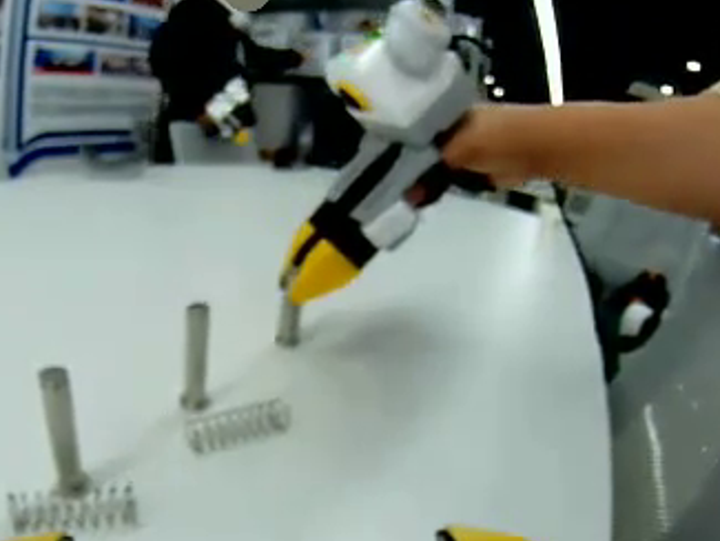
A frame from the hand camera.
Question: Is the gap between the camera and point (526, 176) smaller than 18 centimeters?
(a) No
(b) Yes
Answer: (a) No

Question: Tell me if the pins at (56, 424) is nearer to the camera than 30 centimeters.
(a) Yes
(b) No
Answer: (a) Yes

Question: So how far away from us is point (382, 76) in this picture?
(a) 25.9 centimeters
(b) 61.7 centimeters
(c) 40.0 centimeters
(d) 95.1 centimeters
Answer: (a) 25.9 centimeters

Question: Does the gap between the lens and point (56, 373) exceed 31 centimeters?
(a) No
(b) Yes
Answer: (a) No

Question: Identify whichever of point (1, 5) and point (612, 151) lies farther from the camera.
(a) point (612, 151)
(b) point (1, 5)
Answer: (b) point (1, 5)

